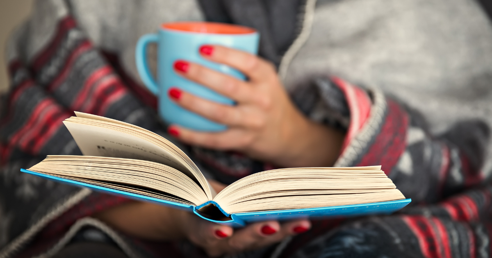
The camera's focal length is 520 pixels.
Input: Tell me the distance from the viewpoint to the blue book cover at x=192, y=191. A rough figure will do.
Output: 33 cm
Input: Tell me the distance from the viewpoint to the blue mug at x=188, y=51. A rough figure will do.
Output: 45 cm
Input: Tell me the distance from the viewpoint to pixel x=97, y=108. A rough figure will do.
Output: 56 cm
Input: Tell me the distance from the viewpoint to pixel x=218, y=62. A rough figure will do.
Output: 45 cm
